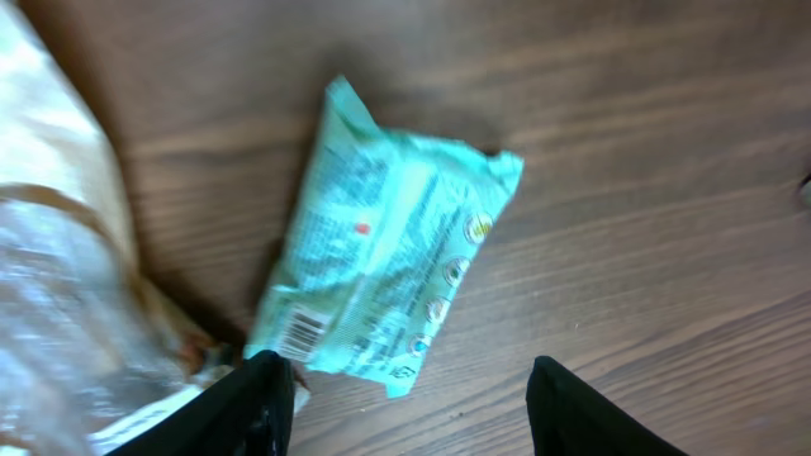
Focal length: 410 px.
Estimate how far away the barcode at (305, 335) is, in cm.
17.1
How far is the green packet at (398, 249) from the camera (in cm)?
15.9
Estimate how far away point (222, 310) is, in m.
0.19
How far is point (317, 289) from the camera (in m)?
0.17
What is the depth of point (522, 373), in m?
0.23
